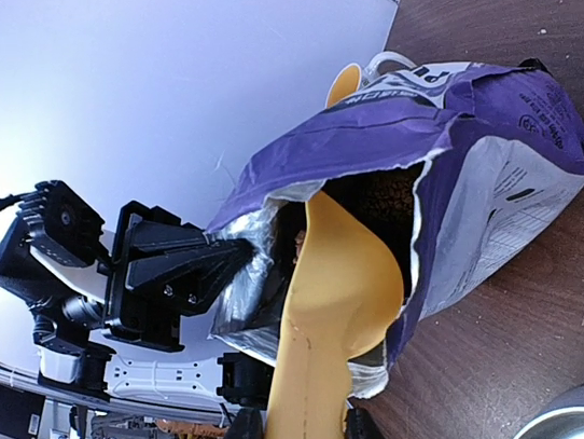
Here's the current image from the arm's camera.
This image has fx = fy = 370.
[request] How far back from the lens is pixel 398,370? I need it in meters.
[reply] 0.403 m
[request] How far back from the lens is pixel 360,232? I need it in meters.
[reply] 0.144 m
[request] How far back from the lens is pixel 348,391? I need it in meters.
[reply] 0.095 m
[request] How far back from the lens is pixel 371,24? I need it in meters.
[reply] 0.675 m
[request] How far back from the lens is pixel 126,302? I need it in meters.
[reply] 0.208 m
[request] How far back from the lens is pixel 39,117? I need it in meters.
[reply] 0.509 m
